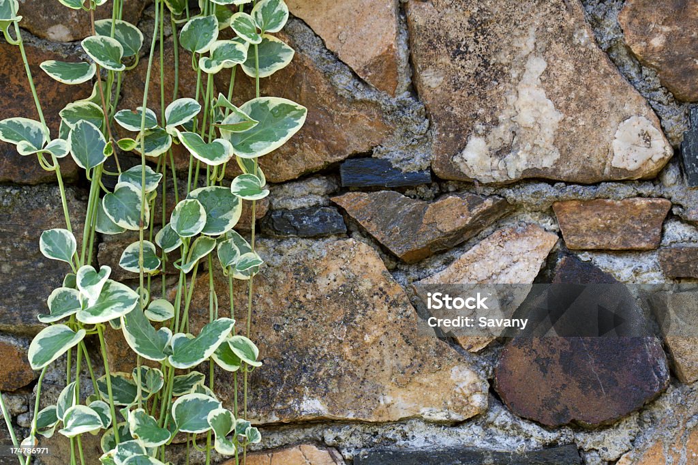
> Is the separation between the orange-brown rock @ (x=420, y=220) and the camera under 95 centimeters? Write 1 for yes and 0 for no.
1
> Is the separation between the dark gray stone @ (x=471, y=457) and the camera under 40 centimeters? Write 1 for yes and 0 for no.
0
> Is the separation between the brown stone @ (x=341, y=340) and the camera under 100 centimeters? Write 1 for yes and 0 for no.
1
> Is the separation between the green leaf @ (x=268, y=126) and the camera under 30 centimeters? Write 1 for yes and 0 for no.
0
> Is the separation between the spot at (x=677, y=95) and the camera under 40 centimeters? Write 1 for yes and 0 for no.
0
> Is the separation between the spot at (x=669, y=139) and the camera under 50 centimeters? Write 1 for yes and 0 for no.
0
